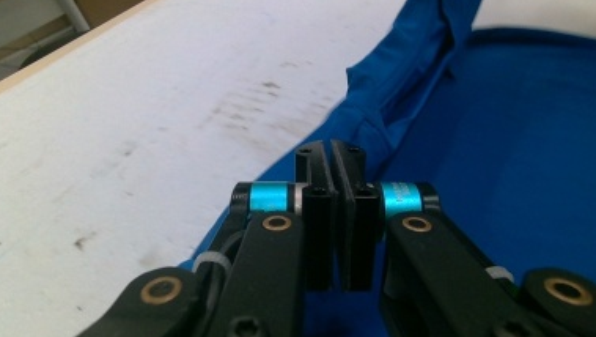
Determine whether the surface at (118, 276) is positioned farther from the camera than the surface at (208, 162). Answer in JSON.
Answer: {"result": false}
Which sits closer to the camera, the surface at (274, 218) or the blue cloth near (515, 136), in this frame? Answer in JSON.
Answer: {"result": "surface at (274, 218)"}
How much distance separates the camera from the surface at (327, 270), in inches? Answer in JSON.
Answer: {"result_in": 3.4}
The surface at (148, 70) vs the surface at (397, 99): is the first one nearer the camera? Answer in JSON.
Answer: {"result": false}
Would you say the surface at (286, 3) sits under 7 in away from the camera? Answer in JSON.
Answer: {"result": false}
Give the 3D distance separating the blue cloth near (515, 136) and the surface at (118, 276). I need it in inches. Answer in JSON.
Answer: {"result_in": 9.9}
